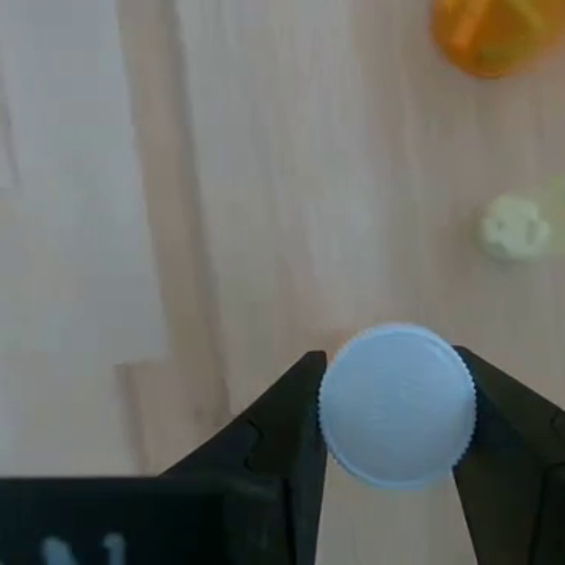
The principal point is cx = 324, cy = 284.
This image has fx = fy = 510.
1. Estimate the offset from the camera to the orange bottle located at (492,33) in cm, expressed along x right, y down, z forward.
[4.5, -7.0, 14.2]
